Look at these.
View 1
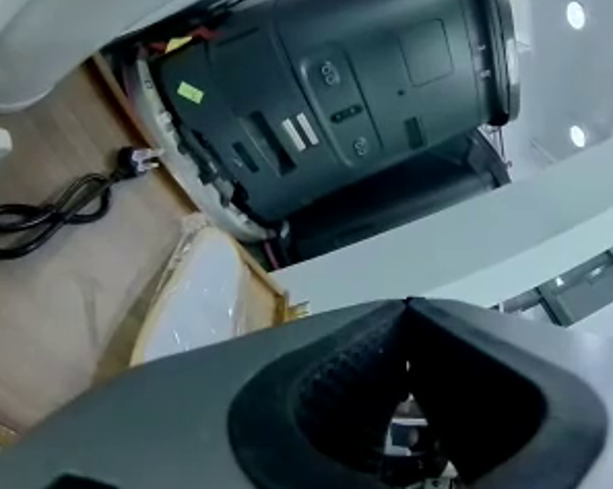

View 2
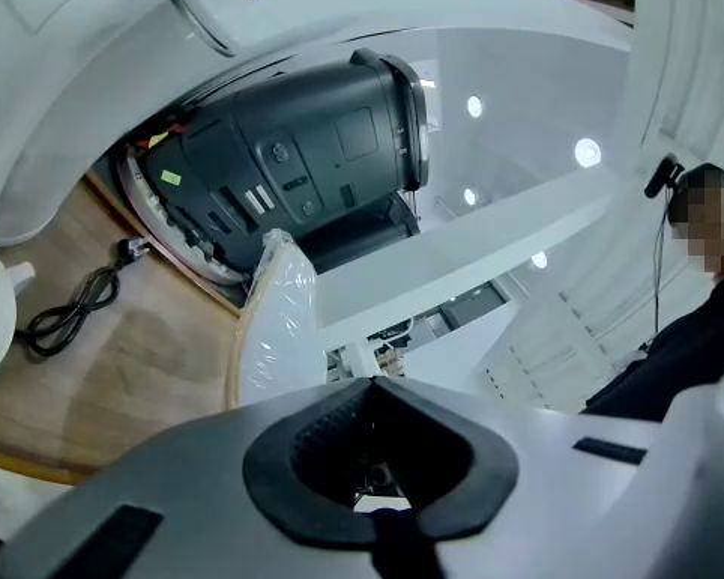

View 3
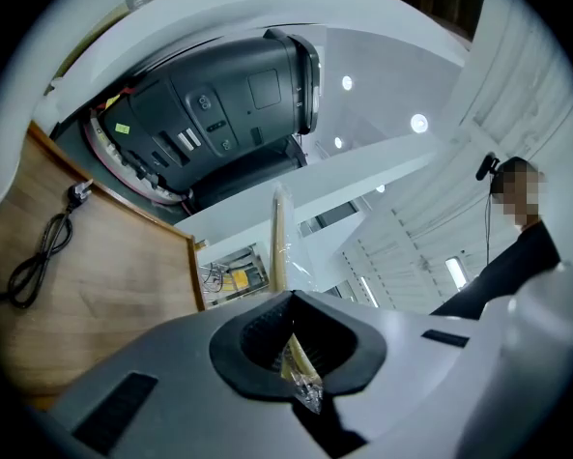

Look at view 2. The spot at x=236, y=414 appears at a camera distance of seventy-five millimetres.
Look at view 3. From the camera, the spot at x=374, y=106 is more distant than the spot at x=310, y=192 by one thousand five hundred eighty-two millimetres.
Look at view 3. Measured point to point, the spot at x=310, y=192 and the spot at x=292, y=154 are four hundred seventy-four millimetres apart.
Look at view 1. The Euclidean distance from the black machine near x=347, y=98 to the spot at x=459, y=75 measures three hundred nine millimetres.
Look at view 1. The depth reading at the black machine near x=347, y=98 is seven hundred twenty millimetres.
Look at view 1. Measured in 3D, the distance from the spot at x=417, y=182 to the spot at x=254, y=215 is six hundred fifteen millimetres.
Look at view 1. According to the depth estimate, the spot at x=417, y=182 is one thousand one hundred thirty-eight millimetres from the camera.
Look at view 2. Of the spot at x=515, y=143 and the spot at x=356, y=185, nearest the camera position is the spot at x=356, y=185.
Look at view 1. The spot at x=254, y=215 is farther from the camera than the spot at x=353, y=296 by two hundred twenty-five millimetres.
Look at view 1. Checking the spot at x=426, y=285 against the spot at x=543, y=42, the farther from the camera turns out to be the spot at x=543, y=42.
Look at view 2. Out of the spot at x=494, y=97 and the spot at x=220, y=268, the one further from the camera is the spot at x=494, y=97.
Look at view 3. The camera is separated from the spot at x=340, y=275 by four thousand nine hundred sixty-two millimetres.
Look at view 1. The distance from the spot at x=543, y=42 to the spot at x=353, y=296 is three thousand six hundred seventy-seven millimetres.
